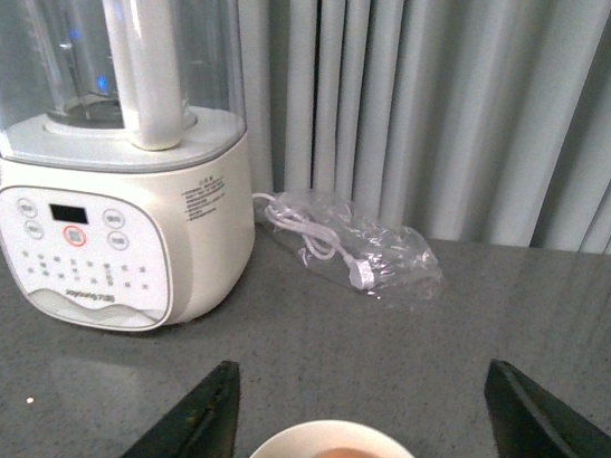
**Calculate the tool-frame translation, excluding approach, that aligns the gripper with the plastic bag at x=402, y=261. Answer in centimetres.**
right by 8.3 centimeters; down by 17.1 centimeters

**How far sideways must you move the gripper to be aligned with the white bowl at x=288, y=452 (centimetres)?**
left by 2.9 centimeters

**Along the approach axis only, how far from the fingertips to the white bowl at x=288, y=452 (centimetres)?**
11.1 centimeters

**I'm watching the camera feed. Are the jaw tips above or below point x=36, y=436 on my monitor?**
above

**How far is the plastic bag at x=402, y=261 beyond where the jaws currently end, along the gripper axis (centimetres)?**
36.8 centimeters

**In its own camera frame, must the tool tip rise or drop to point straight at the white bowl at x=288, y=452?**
down

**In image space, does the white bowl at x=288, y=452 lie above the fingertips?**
no

